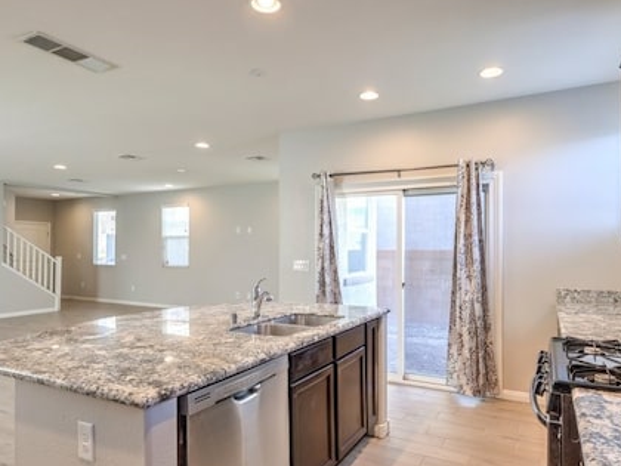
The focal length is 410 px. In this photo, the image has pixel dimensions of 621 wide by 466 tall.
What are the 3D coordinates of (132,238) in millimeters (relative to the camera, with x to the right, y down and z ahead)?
(-4170, 166, 10193)

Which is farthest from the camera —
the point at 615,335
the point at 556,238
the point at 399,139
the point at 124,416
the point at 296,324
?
the point at 399,139

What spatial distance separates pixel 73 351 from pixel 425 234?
10.6ft

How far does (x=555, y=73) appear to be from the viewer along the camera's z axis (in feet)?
10.3

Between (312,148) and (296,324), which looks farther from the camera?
(312,148)

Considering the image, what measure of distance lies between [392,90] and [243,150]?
2772 mm

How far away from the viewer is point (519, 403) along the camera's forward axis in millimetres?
3455

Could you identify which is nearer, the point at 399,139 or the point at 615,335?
the point at 615,335

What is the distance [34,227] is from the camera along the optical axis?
446 inches

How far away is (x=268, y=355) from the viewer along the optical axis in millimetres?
1780

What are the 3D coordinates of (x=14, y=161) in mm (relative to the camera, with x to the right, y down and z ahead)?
(-4453, -1055, 6722)

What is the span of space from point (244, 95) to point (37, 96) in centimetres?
183

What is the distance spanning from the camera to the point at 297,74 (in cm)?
329

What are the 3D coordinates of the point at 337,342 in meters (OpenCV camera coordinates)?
(0.17, 0.65, 2.40)

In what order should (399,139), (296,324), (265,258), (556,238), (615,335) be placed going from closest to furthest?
(615,335)
(296,324)
(556,238)
(399,139)
(265,258)

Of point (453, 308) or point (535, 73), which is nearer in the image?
point (535, 73)

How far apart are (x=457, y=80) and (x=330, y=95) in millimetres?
1077

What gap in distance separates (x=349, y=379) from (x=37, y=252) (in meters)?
9.40

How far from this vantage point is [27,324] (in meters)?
7.64

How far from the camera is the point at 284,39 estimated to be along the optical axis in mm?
2756

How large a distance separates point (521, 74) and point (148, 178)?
6760mm

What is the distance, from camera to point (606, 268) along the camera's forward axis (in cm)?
325

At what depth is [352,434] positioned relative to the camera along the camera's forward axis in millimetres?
2583
